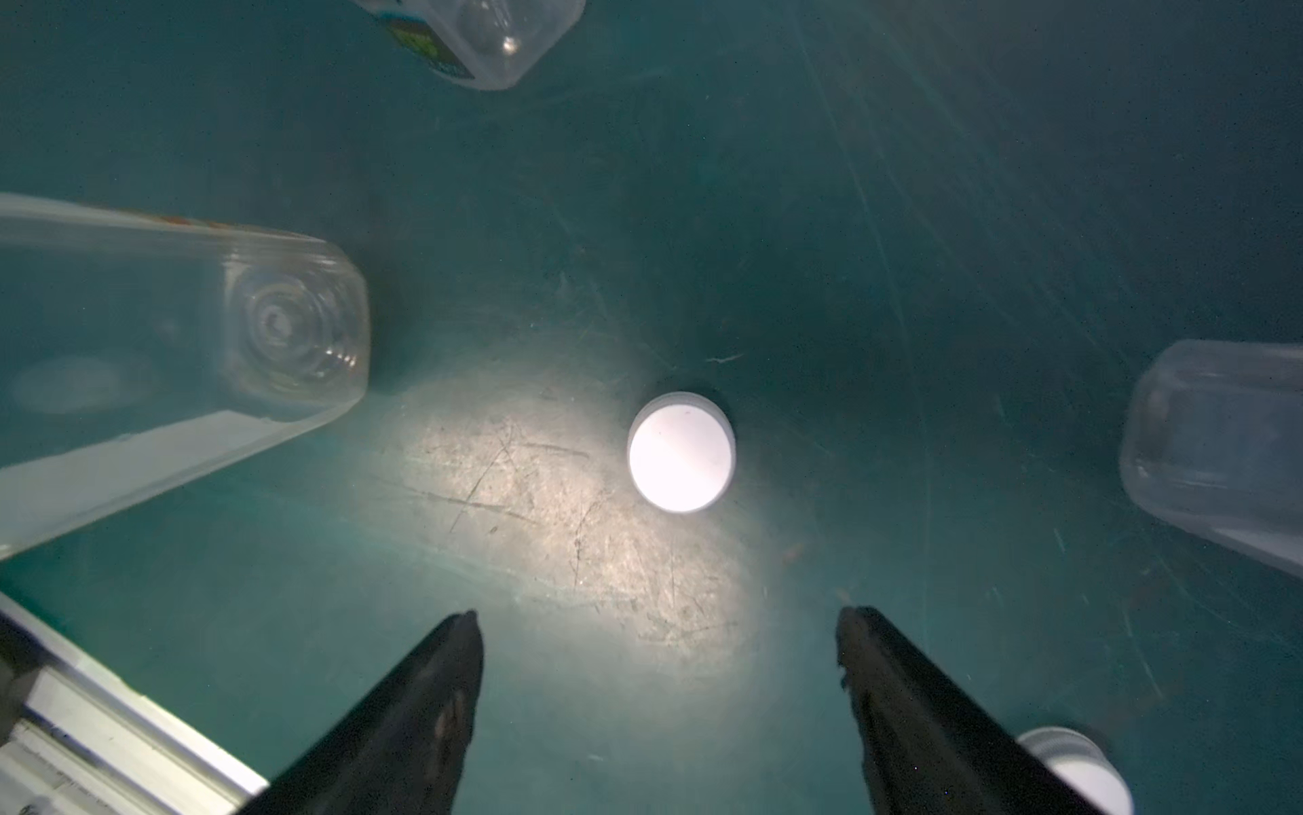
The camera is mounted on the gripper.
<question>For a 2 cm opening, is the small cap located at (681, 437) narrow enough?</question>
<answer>no</answer>
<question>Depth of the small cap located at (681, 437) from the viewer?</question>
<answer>approximately 16.6 cm</answer>
